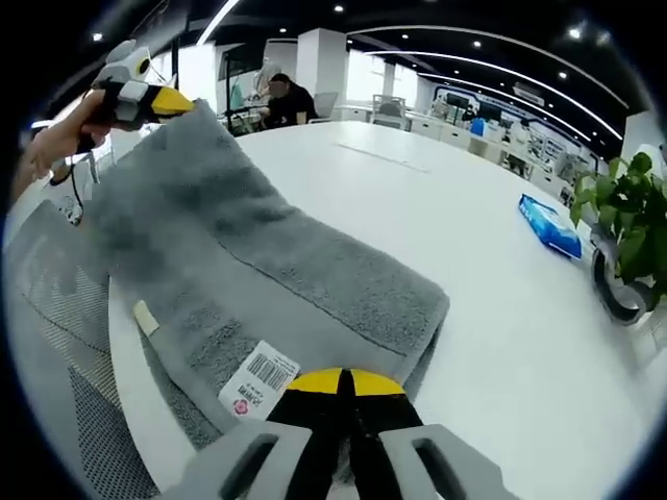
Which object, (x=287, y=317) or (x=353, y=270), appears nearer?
(x=287, y=317)

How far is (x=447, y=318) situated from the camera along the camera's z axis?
158 mm

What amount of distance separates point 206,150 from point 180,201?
5.8 cm

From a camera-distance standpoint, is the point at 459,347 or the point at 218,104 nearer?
the point at 459,347

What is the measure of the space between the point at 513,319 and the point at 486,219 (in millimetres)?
200

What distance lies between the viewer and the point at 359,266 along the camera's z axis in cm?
16.5

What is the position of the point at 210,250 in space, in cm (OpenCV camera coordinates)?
(-11.1, -1.3, 16.2)

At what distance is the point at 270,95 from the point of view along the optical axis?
5.329 ft

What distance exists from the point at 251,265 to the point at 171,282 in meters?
0.071

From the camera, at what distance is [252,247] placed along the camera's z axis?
17.1cm

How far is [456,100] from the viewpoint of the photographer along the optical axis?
12.712 ft

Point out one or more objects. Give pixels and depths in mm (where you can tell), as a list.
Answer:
- grey towel (271, 281): 152 mm
- blue packet (548, 226)
- white barcode tag (257, 380): 104 mm
- potted plant (623, 234)
- table (490, 281): 190 mm

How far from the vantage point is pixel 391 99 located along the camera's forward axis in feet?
7.127

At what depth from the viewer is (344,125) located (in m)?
0.918

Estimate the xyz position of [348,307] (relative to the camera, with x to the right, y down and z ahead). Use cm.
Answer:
(0.5, 2.7, 14.0)

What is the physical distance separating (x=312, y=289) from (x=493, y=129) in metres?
3.362

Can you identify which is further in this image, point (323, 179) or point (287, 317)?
point (323, 179)

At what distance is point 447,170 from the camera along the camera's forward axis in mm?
471
